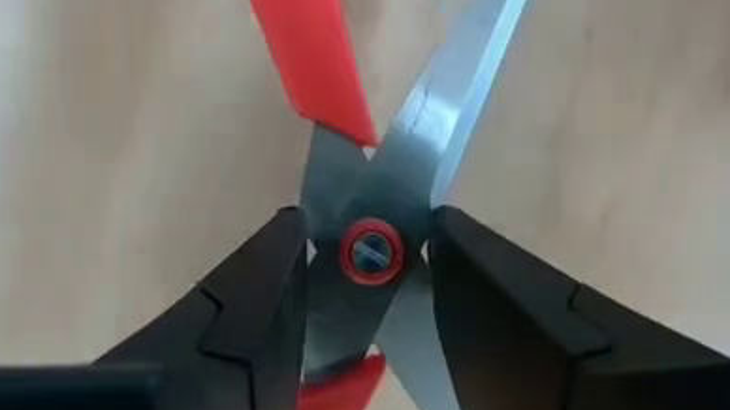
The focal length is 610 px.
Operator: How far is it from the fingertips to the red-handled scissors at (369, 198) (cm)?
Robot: 0.9 cm
